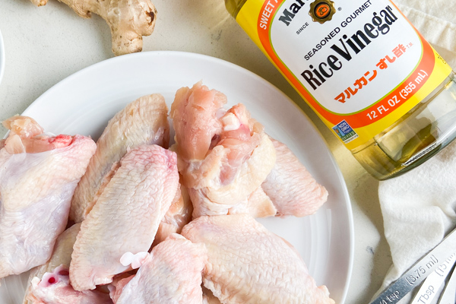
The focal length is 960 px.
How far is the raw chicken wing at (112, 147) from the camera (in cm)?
52.9
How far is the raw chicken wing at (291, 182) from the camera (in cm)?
53.7
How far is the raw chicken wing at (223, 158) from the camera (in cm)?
51.3
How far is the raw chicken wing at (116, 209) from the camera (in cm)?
50.7
